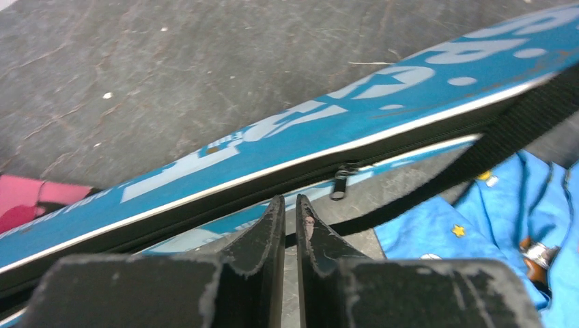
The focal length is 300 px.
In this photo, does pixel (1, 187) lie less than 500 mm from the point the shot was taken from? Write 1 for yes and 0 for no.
1
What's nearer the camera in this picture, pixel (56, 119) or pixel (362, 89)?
Pixel (362, 89).
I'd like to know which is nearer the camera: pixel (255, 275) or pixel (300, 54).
Pixel (255, 275).
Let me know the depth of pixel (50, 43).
Approx. 323 mm.
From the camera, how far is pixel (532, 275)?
Approx. 313 mm.
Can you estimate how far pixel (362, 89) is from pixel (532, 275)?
Approx. 274 mm.
